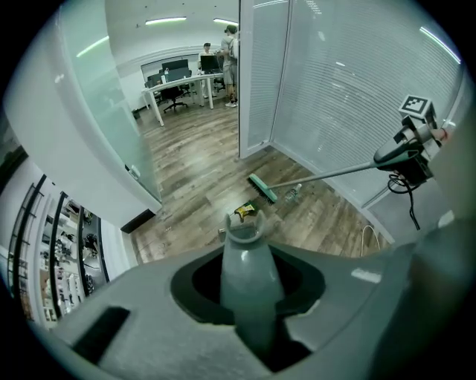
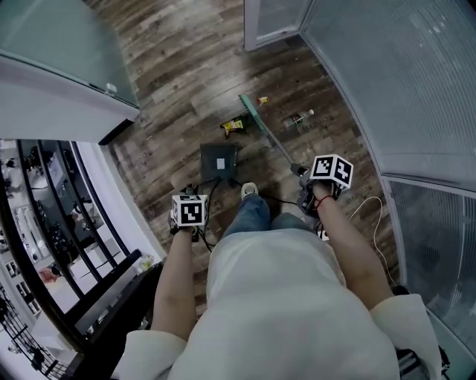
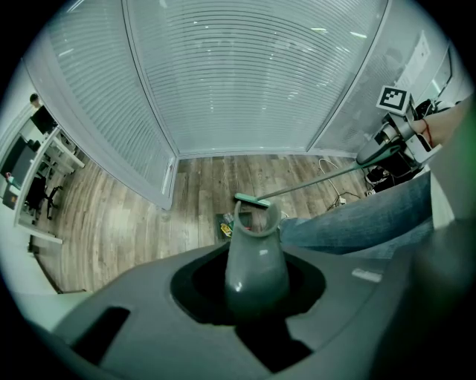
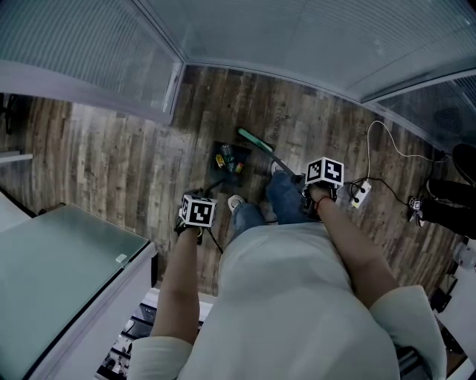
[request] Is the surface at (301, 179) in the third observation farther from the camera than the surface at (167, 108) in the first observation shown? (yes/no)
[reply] no
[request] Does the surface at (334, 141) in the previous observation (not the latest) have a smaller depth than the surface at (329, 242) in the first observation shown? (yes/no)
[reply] no
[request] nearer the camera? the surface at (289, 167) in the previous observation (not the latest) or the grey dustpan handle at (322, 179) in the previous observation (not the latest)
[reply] the grey dustpan handle at (322, 179) in the previous observation (not the latest)
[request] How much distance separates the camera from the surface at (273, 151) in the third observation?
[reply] 1.00 m
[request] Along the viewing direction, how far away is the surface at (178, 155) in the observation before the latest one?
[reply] 0.88 m
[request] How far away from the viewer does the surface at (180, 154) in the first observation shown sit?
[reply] 1.22 m
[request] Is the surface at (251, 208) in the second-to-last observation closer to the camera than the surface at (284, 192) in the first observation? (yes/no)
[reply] yes
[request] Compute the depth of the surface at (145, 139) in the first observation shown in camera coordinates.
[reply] 1.51 m
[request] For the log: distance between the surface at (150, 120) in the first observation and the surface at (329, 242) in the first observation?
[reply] 3.92 m
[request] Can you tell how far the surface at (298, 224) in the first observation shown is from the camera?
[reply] 0.76 m
